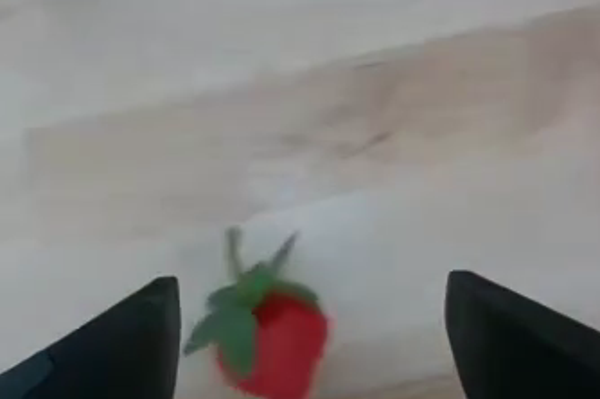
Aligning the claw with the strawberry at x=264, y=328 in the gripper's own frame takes 0.3in to the left and 1.0in down.
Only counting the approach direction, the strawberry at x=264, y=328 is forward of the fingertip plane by 1.2in.
